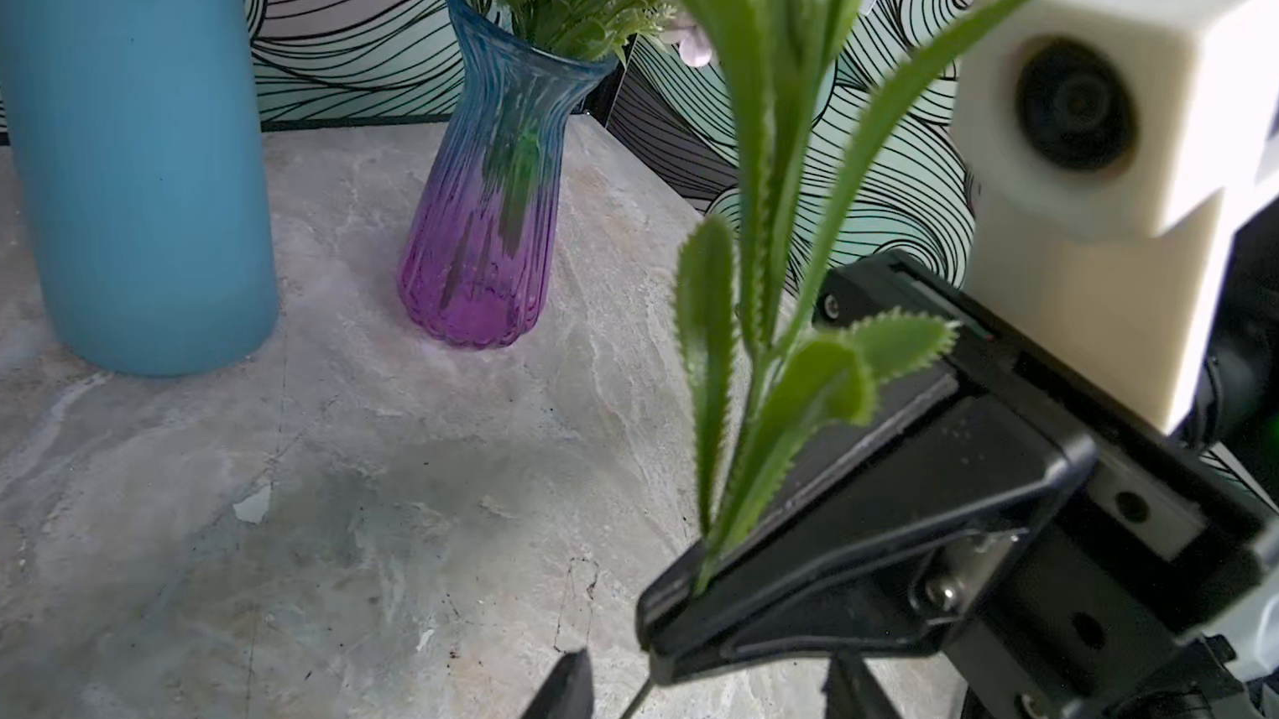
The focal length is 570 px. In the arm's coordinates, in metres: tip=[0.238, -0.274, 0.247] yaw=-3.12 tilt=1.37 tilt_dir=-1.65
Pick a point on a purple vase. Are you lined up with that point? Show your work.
Purple vase: at (475, 269)
Where the gripper would land if lowered vertically: (688, 685)
Gap right in the picture: about -0.099 m
Gap up in the picture: about 0.292 m
Picture right, in the arm's axes = (cos(yaw), sin(yaw)) = (cos(-3.12), sin(-3.12)) = (-1.000, -0.022)
Picture up, in the arm's axes = (-sin(yaw), cos(yaw)) = (0.022, -1.000)
Move = gap right * picture right + gap up * picture up = -0.099 * (-1.000, -0.022) + 0.292 * (0.022, -1.000) = (0.105, -0.290) m
New position = tip + move = (0.238, -0.274) + (0.105, -0.290) = (0.343, -0.564) m
Distance to move = sqrt(0.105^2 + (-0.290)^2) = 0.308 m
Lined up (within 0.02 m)? 0.308 >= 0.02, so no
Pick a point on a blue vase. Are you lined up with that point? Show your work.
Blue vase: at (117, 11)
Where the gripper would land if lowered vertically: (688, 685)
Gap right in the picture: about -0.227 m
Gap up in the picture: about 0.202 m
Picture right, in the arm's axes = (cos(yaw), sin(yaw)) = (cos(-3.12), sin(-3.12)) = (-1.000, -0.022)
Picture up, in the arm's axes = (-sin(yaw), cos(yaw)) = (0.022, -1.000)
Move = gap right * picture right + gap up * picture up = -0.227 * (-1.000, -0.022) + 0.202 * (0.022, -1.000) = (0.231, -0.197) m
New position = tip + move = (0.238, -0.274) + (0.231, -0.197) = (0.469, -0.471) m
Distance to move = sqrt(0.231^2 + (-0.197)^2) = 0.304 m
Lined up (within 0.02 m)? 0.304 >= 0.02, so no
